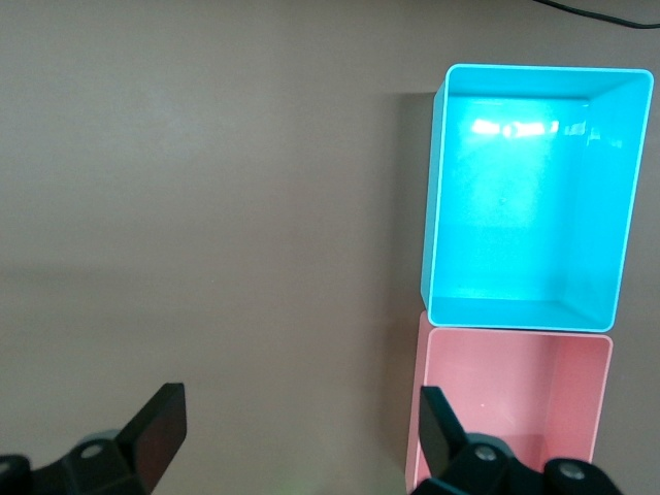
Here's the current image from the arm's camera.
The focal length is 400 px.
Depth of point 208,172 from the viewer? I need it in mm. Its depth is about 587 millimeters.
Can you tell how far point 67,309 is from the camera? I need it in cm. Close to 62.6 centimeters.
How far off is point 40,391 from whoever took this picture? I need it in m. It's about 0.650 meters away.
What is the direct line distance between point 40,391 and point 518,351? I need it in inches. The distance is about 30.5 inches.
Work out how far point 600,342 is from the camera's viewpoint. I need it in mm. It's about 529 millimeters away.
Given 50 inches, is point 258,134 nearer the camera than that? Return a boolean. True
